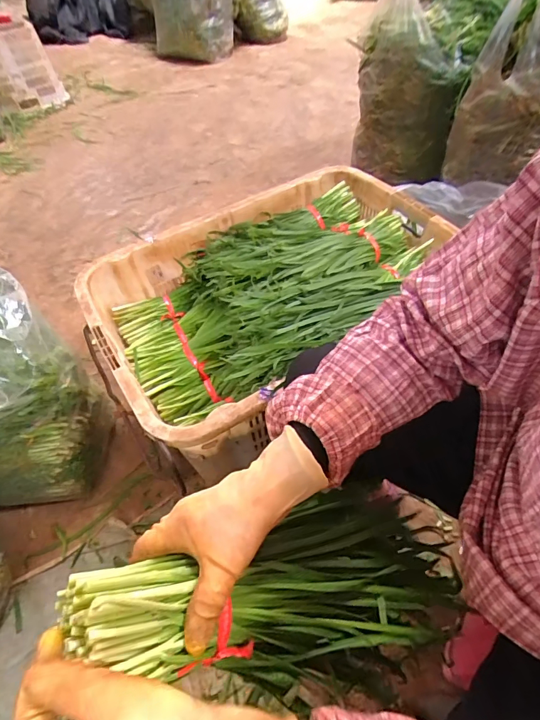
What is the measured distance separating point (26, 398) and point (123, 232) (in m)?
0.93

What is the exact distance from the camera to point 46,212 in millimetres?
1514

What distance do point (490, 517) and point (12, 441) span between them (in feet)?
2.39

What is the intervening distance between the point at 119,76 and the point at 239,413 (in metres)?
2.57

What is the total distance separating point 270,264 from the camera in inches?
30.14

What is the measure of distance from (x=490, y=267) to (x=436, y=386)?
12.1cm

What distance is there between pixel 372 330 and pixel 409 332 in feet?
0.14

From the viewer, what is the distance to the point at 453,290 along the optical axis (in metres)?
0.33

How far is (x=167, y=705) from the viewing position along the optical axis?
0.23 m

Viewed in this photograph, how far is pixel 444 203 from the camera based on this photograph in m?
1.06

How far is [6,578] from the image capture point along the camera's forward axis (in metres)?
0.73

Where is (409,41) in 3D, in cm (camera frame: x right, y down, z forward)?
(38.3, -86.7, 110.9)

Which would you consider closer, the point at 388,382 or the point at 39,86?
the point at 388,382

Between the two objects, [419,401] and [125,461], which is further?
[125,461]

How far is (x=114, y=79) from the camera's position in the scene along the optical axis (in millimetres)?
2320

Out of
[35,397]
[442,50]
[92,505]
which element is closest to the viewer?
[35,397]

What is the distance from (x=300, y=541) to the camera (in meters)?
0.38

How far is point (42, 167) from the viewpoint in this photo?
1743mm

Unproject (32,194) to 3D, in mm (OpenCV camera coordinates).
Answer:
(-930, -649, 1602)

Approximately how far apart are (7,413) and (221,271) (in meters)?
0.44

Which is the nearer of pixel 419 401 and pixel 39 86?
pixel 419 401

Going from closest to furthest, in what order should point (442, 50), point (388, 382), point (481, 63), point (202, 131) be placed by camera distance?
point (388, 382) < point (481, 63) < point (442, 50) < point (202, 131)

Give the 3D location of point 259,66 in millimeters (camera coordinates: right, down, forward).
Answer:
(-55, -1588, 2209)
